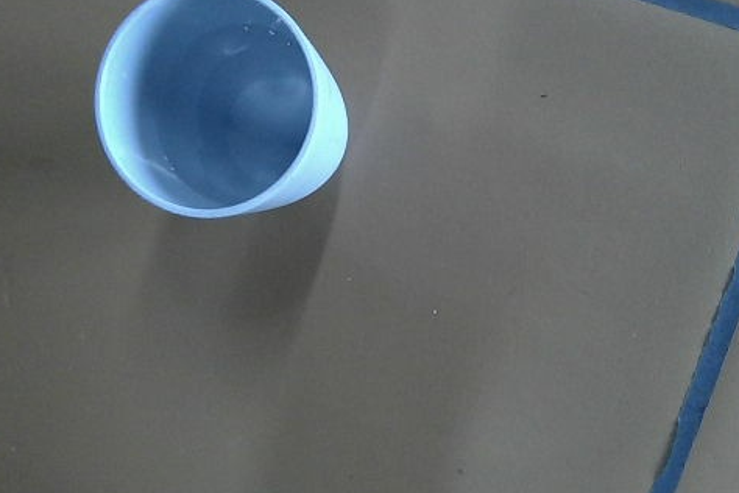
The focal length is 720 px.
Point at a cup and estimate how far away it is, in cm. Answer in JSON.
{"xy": [222, 117], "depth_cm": 32.5}
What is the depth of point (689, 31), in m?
0.32
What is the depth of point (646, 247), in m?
0.32
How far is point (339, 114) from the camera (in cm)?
29.0
